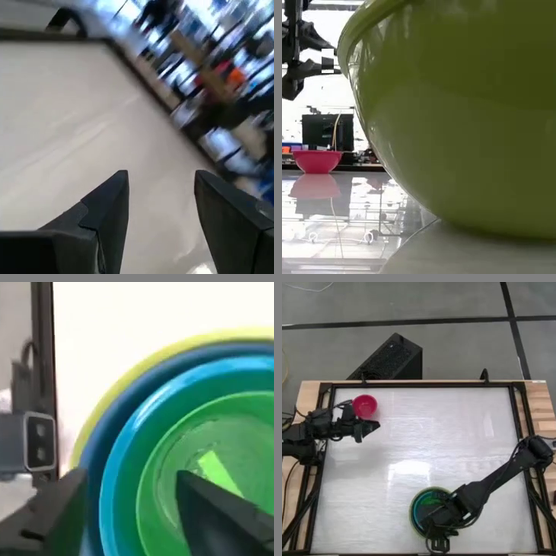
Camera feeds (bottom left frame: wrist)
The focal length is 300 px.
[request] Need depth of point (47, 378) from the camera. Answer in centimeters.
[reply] 24.9
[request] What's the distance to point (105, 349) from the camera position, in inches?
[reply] 10.0
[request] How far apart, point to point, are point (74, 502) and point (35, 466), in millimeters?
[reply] 140
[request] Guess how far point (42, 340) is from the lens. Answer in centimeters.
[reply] 25.4
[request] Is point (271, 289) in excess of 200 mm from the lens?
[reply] yes
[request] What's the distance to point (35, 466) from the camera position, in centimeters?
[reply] 20.6
